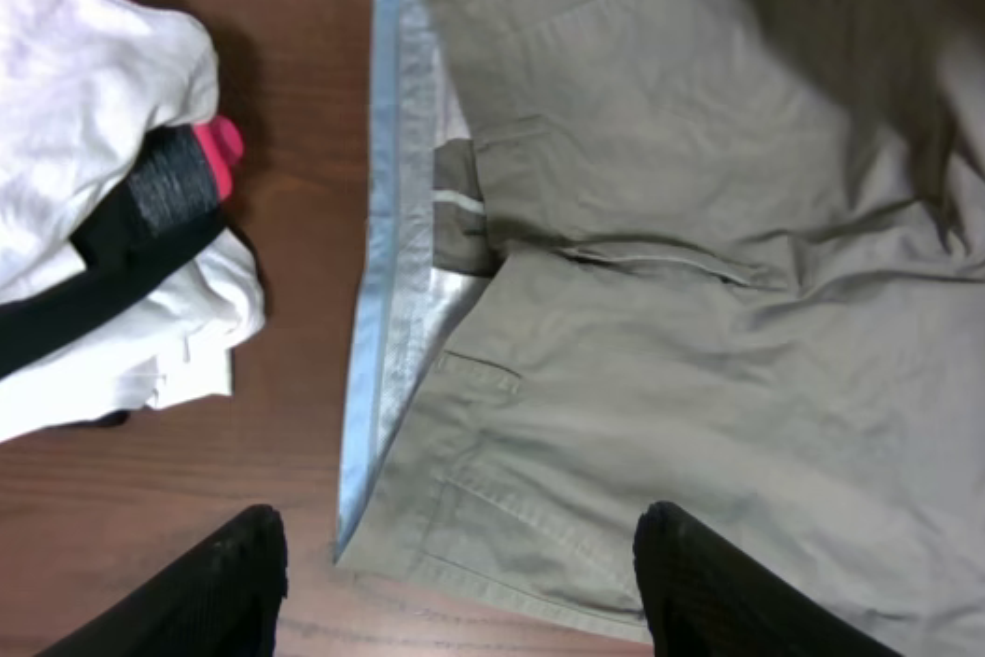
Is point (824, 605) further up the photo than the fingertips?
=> No.
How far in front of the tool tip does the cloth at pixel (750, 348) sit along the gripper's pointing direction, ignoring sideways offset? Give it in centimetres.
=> I'd say 27.3 cm.
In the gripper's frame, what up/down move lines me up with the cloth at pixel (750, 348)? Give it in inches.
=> It's 4.5 in down.
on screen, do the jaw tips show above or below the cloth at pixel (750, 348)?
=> In the photo, the jaw tips are below the cloth at pixel (750, 348).
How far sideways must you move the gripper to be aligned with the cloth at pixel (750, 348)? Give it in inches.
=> Around 7.3 in to the right.
